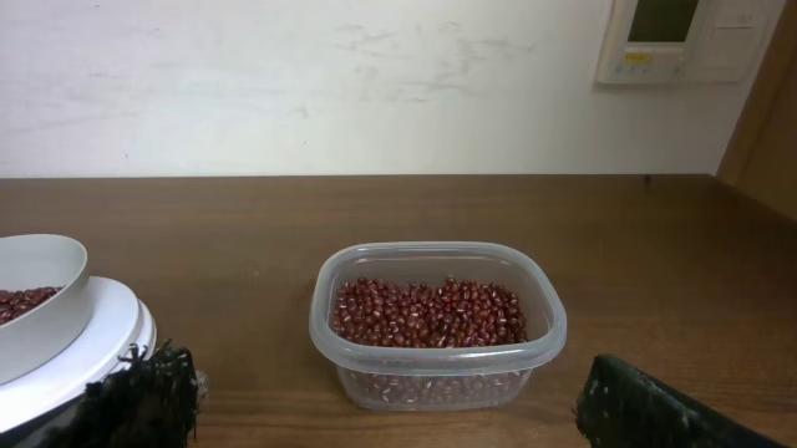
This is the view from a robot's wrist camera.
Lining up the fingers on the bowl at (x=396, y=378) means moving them 0.0 in to the right and 4.6 in down.
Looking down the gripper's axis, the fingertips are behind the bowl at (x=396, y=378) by 4.4 in.
